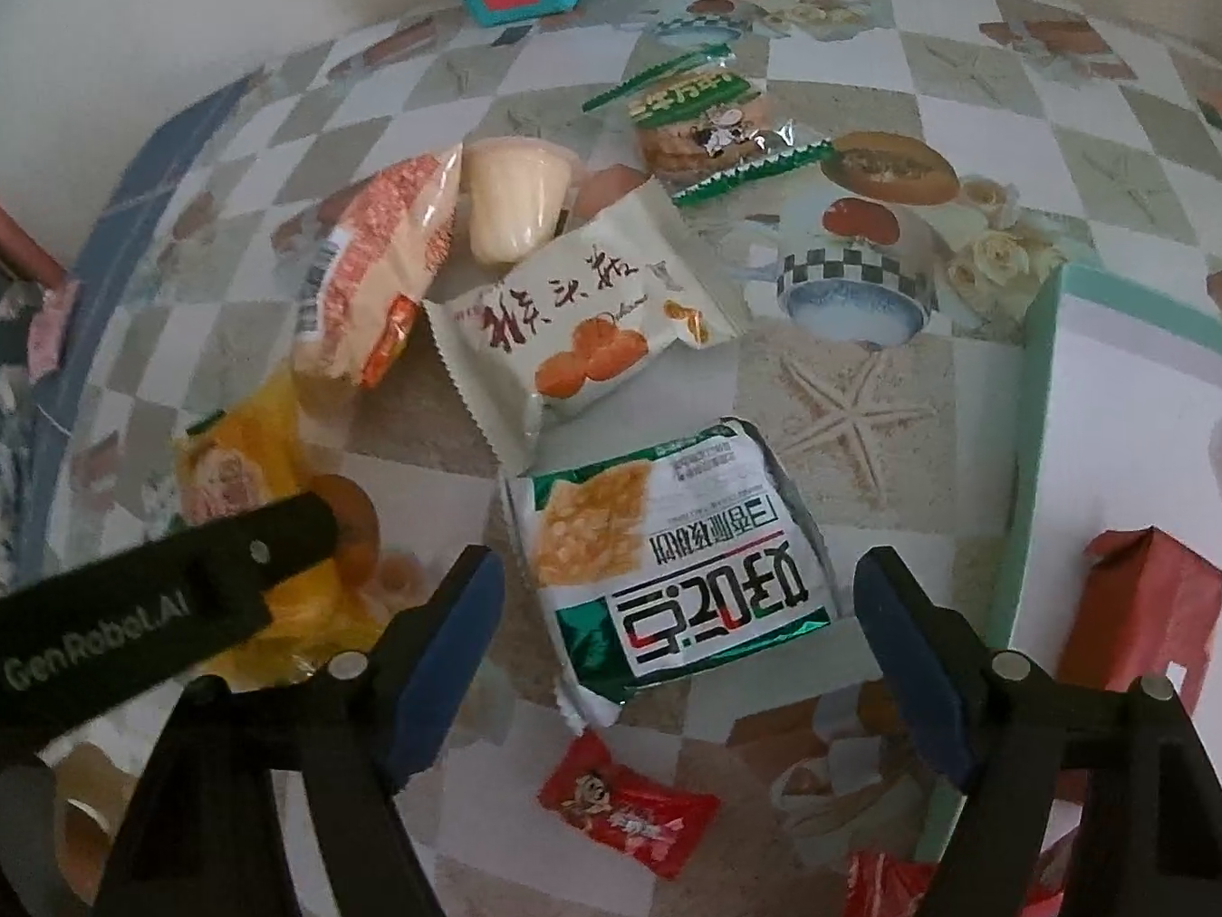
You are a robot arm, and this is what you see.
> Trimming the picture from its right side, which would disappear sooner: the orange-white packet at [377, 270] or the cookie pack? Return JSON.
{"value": "the cookie pack"}
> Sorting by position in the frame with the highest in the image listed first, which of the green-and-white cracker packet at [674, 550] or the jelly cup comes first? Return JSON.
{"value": "the jelly cup"}
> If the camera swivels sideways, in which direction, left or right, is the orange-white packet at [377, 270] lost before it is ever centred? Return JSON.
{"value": "right"}
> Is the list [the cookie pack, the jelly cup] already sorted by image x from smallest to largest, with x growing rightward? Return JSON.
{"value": "no"}
